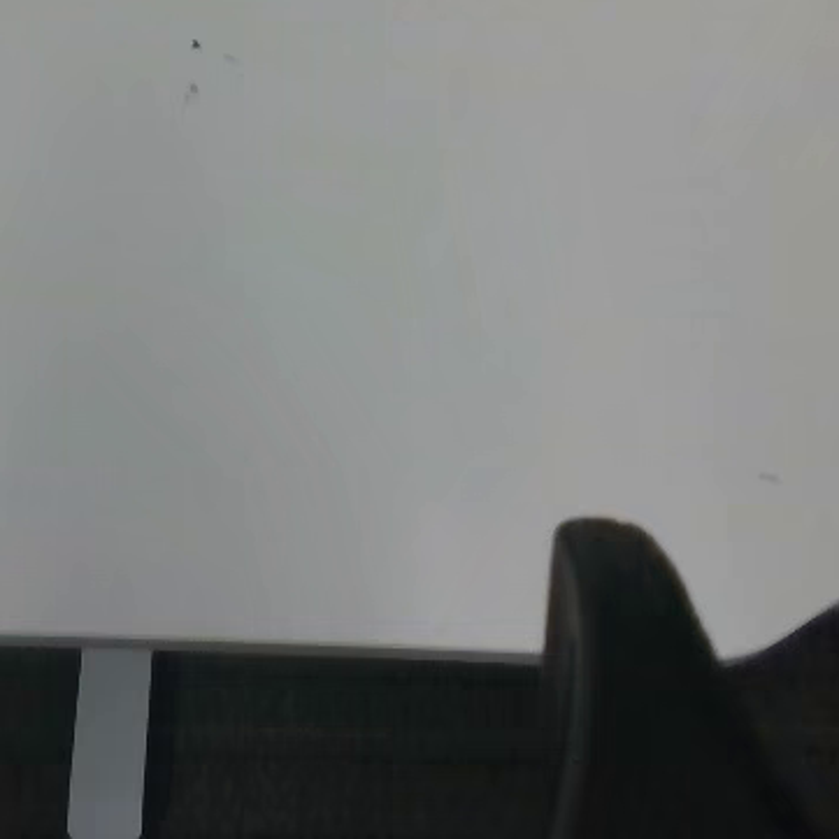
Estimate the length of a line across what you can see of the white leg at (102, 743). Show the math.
True size ≈ 6.5 cm
Endpoints: (75, 741), (144, 746)
Size in the image = √((144 - 75)² + (746 - 741)²) = 69 px
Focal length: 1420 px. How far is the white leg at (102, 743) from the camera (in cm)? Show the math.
Distance = focal length · true size / size in the image = 1420 · 6.5 / 69 = 133.8 cm
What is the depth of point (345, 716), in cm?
135.9
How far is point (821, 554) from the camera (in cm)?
49.1
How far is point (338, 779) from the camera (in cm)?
133.9
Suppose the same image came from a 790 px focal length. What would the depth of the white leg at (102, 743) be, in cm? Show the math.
Distance = focal length · true size / size in the image = 790 · 6.5 / 69 = 74.4 cm
